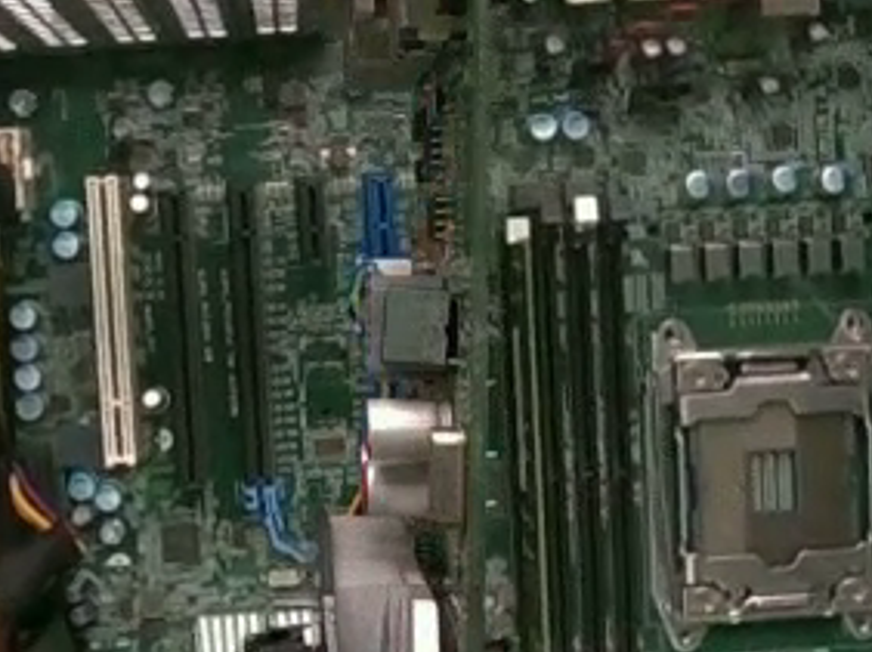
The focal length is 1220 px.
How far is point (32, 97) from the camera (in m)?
0.366
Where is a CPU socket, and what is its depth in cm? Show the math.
Location: (777, 465)
Edge pixels: (763, 350), (781, 618)
Size in pixels = sqrt((781 - 763)**2 + (618 - 350)**2) = 269 px
Real size ~ 8.3 cm
Distance = focal length * real size / size in pixels = 1220 * 8.3 / 269 = 37.6 cm
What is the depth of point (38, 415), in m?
0.367
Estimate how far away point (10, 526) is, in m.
0.354
